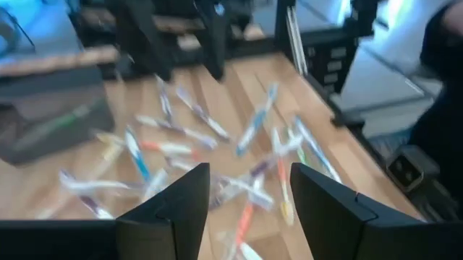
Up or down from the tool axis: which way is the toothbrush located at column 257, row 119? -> Go down.
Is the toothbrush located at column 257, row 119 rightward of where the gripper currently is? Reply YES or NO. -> YES
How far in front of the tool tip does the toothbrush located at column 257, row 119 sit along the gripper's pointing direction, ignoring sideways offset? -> That'd be 32.9 cm.
